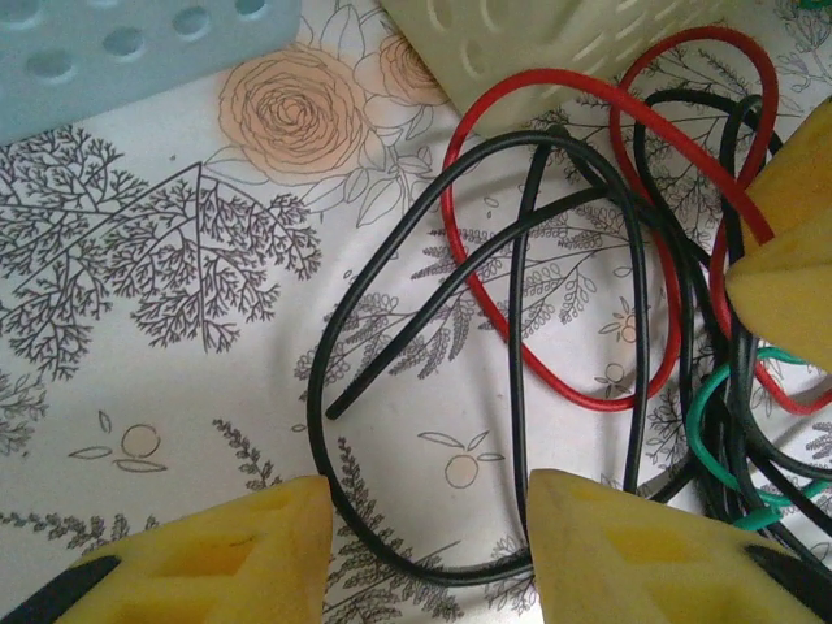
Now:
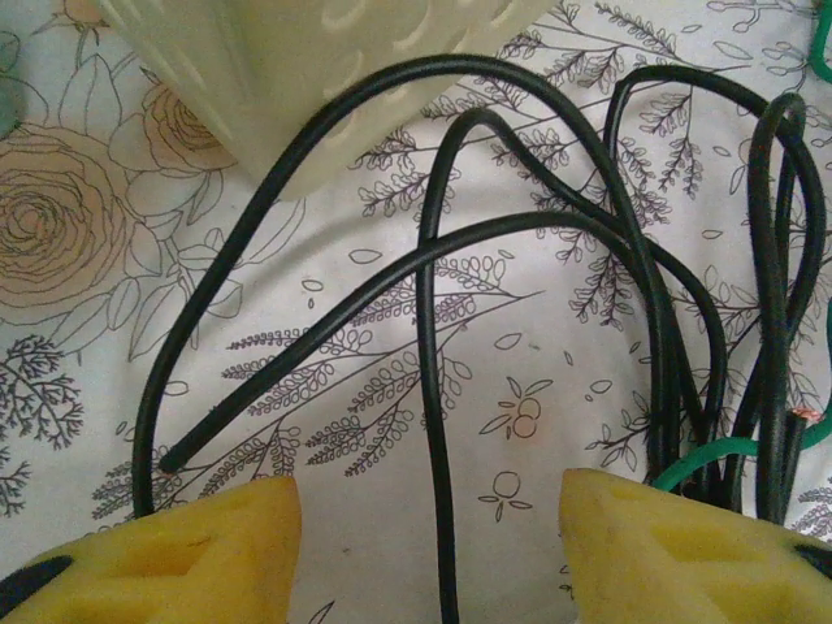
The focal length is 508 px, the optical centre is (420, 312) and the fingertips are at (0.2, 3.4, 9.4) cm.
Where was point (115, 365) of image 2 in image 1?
[346, 228]
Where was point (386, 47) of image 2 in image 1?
[613, 36]
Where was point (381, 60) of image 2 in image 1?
[604, 44]
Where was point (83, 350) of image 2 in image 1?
[325, 212]
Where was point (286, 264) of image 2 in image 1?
[474, 184]
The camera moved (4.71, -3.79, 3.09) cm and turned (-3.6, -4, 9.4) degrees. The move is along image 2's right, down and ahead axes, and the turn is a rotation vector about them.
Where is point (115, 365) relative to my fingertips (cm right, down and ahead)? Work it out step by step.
Match in image 1: (346, 228)
Lens distortion: small
Without the rotation = (346, 228) rotated by (3.6, 4, -9.4) degrees = (366, 206)
Shift in x = 366 - 115 = 251 px
Pixels from centre = 366 - 420 = -54 px
Depth = (focal length * move right - pixels from centre * move ahead) / shift = (508 * 4.71 - (-54) * 3.09) / 251 = (2392.68 - (-166.86)) / 251 = 2559.54 / 251 = 10.2 cm
Right of the camera = (x - centre x) * depth / focal length = (115 - 420) * 10.2 / 508 = -6.1 cm
Down from the camera = (y - centre y) * depth / focal length = (365 - 312) * 10.2 / 508 = 1.1 cm
Offset = (right, down, depth) - fingertips = (-6.1, 1.1, 10.2) - (0.2, 3.4, 9.4) = (-6.3, -2.3, 0.8) cm
Would closing now pinch that exact spot? no
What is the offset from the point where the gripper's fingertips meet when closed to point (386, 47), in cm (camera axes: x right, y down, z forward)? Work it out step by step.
Match in image 1: (613, 36)
Lens distortion: small
Without the rotation = (613, 36) rotated by (3.6, 4, -9.4) degrees = (609, -48)
Shift in x = 609 - 386 = 223 px
Pixels from centre = 609 - 420 = 189 px
Depth = (focal length * move right - pixels from centre * move ahead) / shift = (508 * 4.71 - 189 * 3.09) / 223 = (2392.68 - 584.01) / 223 = 1808.67 / 223 = 8.1 cm
Right of the camera = (x - centre x) * depth / focal length = (386 - 420) * 8.1 / 508 = -0.5 cm
Down from the camera = (y - centre y) * depth / focal length = (47 - 312) * 8.1 / 508 = -4.2 cm
Offset = (right, down, depth) - fingertips = (-0.5, -4.2, 8.1) - (0.2, 3.4, 9.4) = (-0.7, -7.6, -1.3) cm
Would closing now pinch that exact spot? no
